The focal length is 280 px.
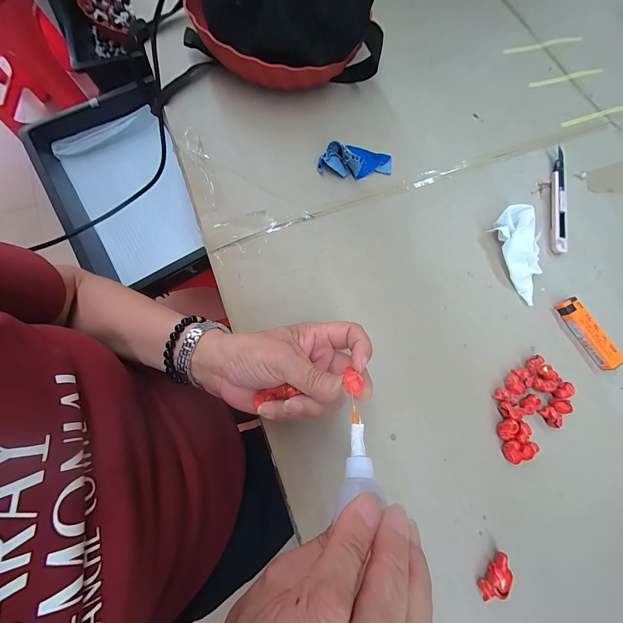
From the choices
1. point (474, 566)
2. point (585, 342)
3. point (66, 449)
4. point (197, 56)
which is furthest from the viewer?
point (197, 56)

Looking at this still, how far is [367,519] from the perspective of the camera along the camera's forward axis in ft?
0.433

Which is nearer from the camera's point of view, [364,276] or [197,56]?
[364,276]

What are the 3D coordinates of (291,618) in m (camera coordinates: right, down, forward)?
(-0.007, 0.118, 0.108)

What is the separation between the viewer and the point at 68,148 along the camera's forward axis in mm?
606

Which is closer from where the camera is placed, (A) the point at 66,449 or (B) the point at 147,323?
(A) the point at 66,449

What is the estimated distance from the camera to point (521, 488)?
0.262 metres

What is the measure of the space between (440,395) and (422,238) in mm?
176

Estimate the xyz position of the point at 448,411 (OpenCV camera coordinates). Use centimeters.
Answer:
(13.9, 10.1, 28.0)

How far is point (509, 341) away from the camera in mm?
299

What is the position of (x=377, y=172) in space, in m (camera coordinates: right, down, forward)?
(0.085, -0.177, 0.350)

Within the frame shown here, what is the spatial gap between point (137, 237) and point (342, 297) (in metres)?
0.500

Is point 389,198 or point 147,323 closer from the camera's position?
point 147,323

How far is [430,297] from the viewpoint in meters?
0.305

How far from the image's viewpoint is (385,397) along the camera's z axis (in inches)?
11.04

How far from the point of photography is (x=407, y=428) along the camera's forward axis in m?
0.275

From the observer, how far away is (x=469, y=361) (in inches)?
11.54

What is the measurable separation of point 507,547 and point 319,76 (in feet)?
1.806

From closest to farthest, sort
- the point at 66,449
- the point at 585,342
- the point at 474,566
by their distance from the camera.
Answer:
the point at 66,449 < the point at 474,566 < the point at 585,342

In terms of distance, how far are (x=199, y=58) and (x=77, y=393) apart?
465mm

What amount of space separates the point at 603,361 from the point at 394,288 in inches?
9.16

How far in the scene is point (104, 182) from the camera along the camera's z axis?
66.4 cm

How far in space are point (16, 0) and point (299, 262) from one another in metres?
1.315
